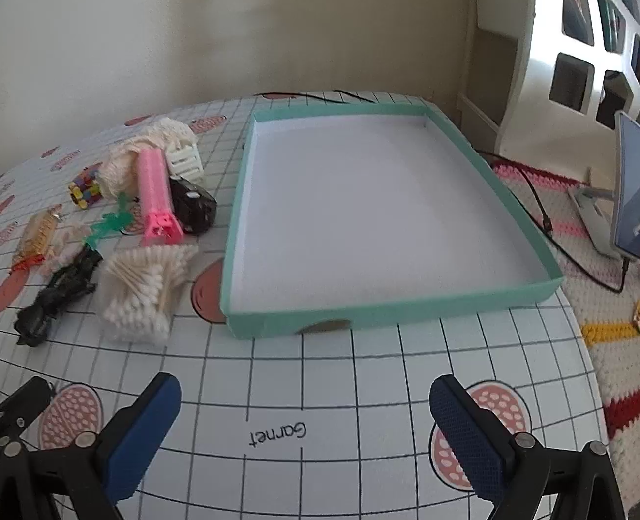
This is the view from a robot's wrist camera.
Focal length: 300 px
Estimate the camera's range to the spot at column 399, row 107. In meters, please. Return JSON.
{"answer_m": 0.358}
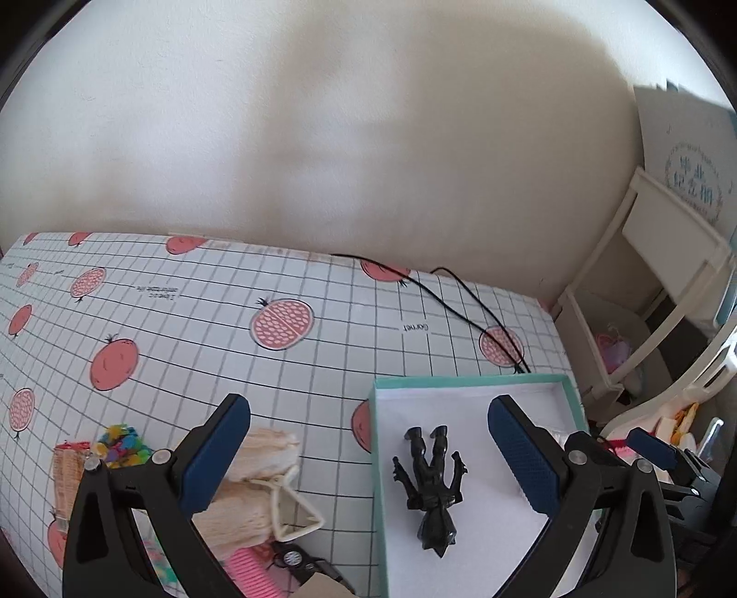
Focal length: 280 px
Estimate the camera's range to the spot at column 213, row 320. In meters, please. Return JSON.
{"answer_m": 0.266}
